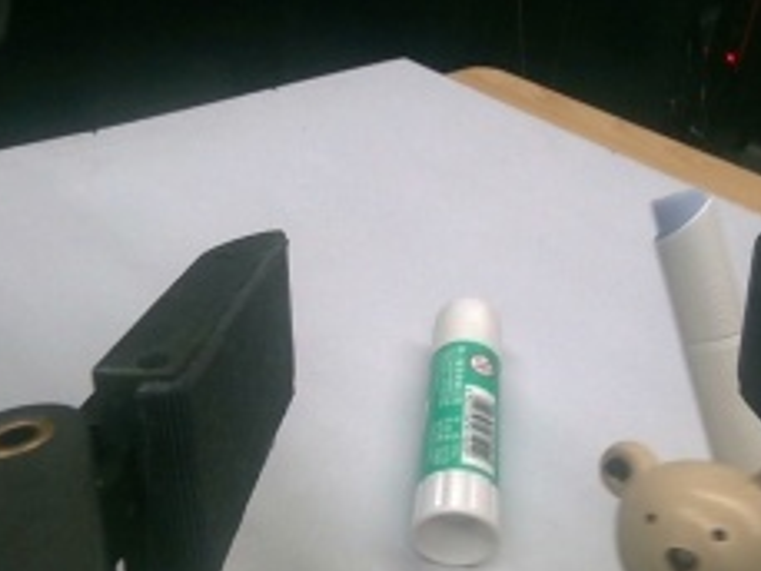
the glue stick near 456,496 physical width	22 millimetres
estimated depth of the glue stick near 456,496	199 millimetres
